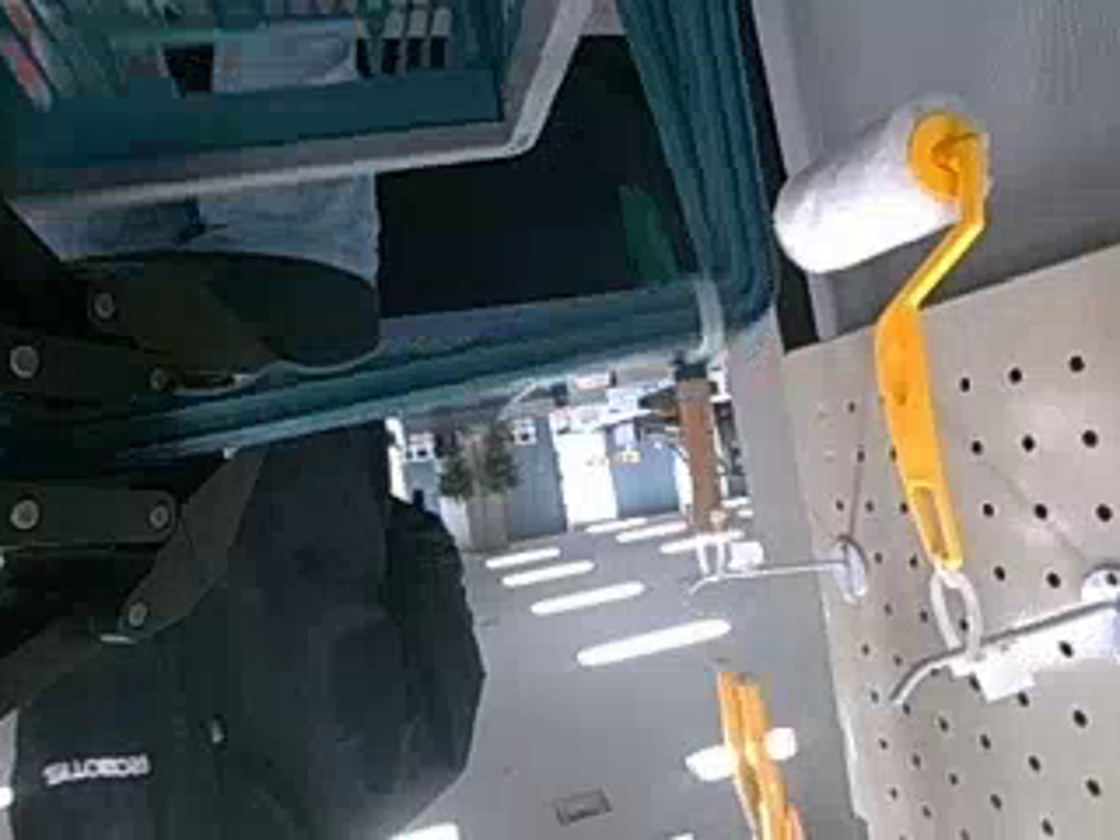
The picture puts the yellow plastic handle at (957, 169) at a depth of nine inches.
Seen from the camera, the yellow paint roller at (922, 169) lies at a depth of nine inches.
